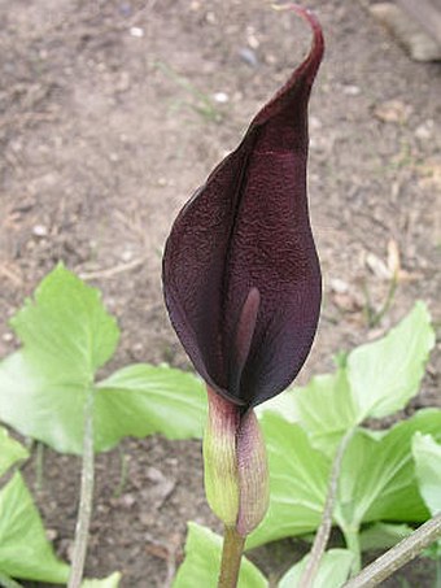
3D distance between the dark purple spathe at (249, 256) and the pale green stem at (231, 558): 14.0 cm.
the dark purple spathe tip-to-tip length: 15.4 cm.
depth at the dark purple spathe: 61.6 cm.
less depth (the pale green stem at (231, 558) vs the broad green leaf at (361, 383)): The pale green stem.
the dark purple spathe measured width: 6.0 cm.
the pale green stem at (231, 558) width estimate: 0.8 cm.
